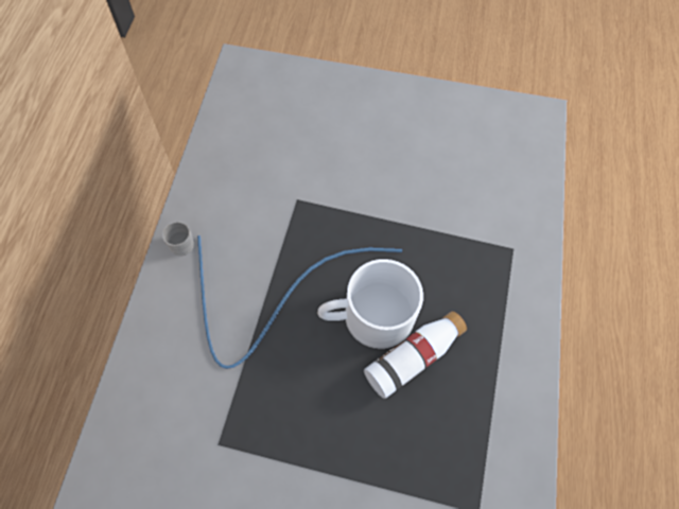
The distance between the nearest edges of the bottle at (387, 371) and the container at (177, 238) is 287 mm.
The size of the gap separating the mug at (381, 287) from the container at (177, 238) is 201 mm.
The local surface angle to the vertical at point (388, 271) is 0°.
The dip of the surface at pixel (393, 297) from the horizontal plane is 0°.
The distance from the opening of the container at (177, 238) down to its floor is 27 mm.
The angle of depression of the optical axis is 64°.
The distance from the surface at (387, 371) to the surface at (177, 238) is 340 mm.
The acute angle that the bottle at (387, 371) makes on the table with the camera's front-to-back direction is 50°.
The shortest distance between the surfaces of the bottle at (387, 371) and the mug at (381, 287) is 4 mm.
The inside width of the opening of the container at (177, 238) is 34 mm.
